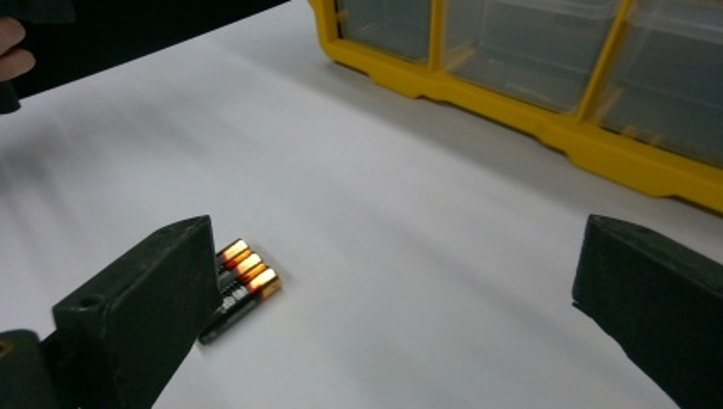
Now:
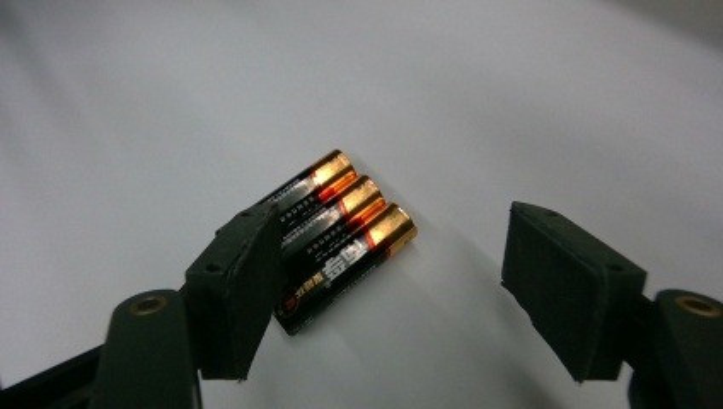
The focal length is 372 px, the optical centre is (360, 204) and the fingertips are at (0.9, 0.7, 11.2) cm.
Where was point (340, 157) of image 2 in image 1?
[240, 242]
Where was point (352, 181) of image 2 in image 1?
[246, 255]
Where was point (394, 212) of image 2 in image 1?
[267, 270]
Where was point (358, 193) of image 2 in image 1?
[248, 261]
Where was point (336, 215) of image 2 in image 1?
[235, 274]
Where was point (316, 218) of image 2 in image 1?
[223, 276]
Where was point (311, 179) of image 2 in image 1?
[222, 256]
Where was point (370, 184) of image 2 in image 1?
[256, 256]
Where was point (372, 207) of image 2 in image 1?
[256, 268]
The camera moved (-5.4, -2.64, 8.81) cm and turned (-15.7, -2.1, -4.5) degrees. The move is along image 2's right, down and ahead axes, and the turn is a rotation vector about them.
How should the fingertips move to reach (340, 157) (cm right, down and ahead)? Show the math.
Same point in image 1: (240, 242)
Lens distortion: small
Corrected for the turn = (240, 242) rotated by (15.7, 2.1, 4.5) degrees = (255, 130)
Disparity in x = 255 - 340 = -85 px
Pixels from centre = 255 - 360 = -105 px
Depth = (focal length * move right - pixels from centre * move ahead) / disparity = (372 * (-5.4) - (-105) * 8.81) / (-85) = (-2008.8 - (-925.05)) / (-85) = -1083.75 / (-85) = 12.8 cm
Right of the camera = (x - centre x) * depth / focal length = (340 - 360) * 12.8 / 372 = -0.7 cm
Down from the camera = (y - centre y) * depth / focal length = (157 - 204) * 12.8 / 372 = -1.6 cm
Offset = (right, down, depth) - fingertips = (-0.7, -1.6, 12.8) - (0.9, 0.7, 11.2) = (-1.6, -2.3, 1.6) cm
Would closing now pinch that exact spot? no
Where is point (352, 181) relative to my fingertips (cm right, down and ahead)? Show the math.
Same point in image 1: (246, 255)
Lens distortion: small
Corrected for the turn = (246, 255) rotated by (15.7, 2.1, 4.5) degrees = (261, 144)
Disparity in x = 261 - 352 = -91 px
Pixels from centre = 261 - 360 = -99 px
Depth = (focal length * move right - pixels from centre * move ahead) / disparity = (372 * (-5.4) - (-99) * 8.81) / (-91) = (-2008.8 - (-872.19)) / (-91) = -1136.61 / (-91) = 12.5 cm
Right of the camera = (x - centre x) * depth / focal length = (352 - 360) * 12.5 / 372 = -0.3 cm
Down from the camera = (y - centre y) * depth / focal length = (181 - 204) * 12.5 / 372 = -0.8 cm
Offset = (right, down, depth) - fingertips = (-0.3, -0.8, 12.5) - (0.9, 0.7, 11.2) = (-1.2, -1.5, 1.3) cm
Would closing now pinch that exact spot? no
